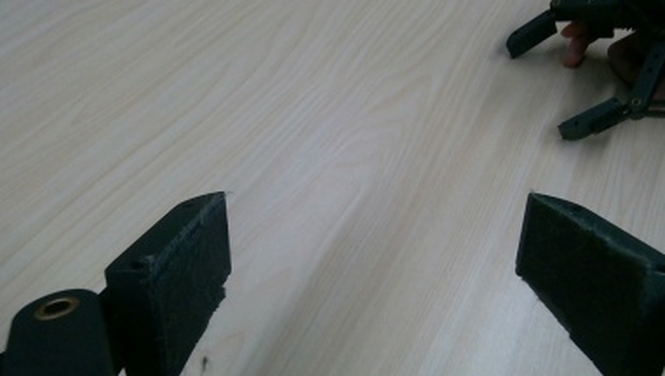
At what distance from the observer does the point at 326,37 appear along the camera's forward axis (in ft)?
1.077

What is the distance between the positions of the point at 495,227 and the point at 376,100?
12.9 cm

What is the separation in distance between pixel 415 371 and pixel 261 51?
0.260 metres

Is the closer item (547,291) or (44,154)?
(547,291)

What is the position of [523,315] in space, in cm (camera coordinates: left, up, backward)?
(-11.1, -7.5, -21.6)

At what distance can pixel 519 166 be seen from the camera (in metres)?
0.271

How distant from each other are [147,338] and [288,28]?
312mm

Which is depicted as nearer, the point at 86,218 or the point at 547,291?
the point at 547,291

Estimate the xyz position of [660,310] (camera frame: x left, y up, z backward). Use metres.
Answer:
(-0.056, -0.021, -0.062)

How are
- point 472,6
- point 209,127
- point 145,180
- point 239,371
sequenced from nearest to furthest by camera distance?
1. point 239,371
2. point 145,180
3. point 209,127
4. point 472,6

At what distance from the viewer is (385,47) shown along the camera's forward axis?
327 millimetres

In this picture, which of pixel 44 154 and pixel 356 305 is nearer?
pixel 356 305

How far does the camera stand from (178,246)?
73mm

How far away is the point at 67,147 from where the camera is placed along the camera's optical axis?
0.254m

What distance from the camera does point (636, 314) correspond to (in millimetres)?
64

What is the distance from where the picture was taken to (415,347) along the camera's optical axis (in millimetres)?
203

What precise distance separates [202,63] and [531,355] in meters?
0.303

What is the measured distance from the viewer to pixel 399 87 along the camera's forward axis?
30.4 cm

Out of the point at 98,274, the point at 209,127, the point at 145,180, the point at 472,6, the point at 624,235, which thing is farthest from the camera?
the point at 472,6

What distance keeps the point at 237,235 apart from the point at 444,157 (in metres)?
0.153

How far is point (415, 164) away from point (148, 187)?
177 mm

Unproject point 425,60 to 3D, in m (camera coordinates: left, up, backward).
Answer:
(-0.080, 0.110, -0.323)

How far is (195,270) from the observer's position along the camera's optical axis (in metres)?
0.080
